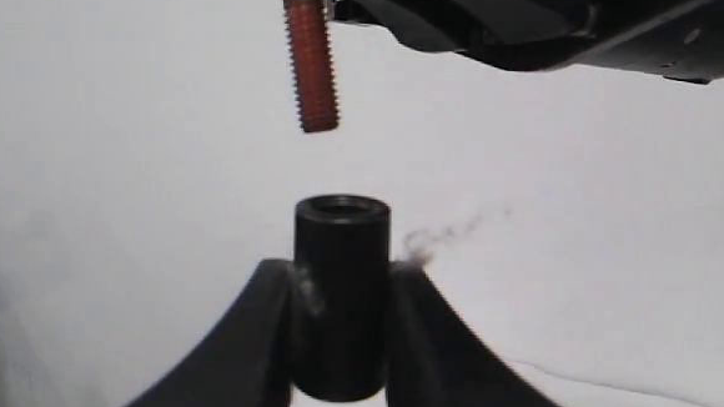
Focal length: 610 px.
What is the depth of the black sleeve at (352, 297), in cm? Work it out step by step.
True span ≈ 1.6 cm
Edges: (295, 296), (387, 299)
Apparent span = √((387 - 295)² + (299 - 296)²) = 92 px
Depth = focal length · true span / apparent span = 610 · 1.6 / 92 = 10.6 cm
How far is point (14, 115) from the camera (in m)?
1.06
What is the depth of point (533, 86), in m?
0.67
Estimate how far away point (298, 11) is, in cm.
12.5
